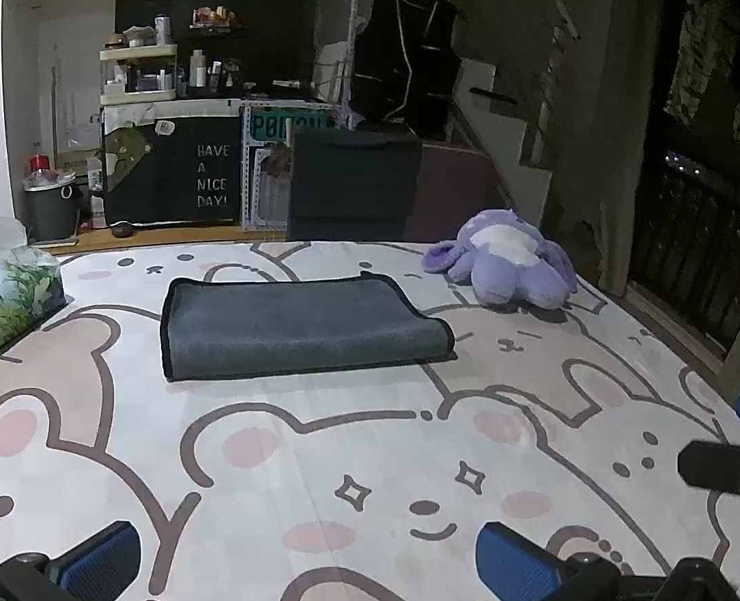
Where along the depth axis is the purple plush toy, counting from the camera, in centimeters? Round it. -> About 67 cm.
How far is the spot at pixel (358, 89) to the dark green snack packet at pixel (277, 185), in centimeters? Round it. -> I can't answer that: there isn't a dark green snack packet in the photo.
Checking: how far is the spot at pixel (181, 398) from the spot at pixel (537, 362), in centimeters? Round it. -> About 39 cm.
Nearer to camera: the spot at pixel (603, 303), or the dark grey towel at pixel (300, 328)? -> The dark grey towel at pixel (300, 328).
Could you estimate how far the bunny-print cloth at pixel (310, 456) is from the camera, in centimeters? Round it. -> About 38 cm.
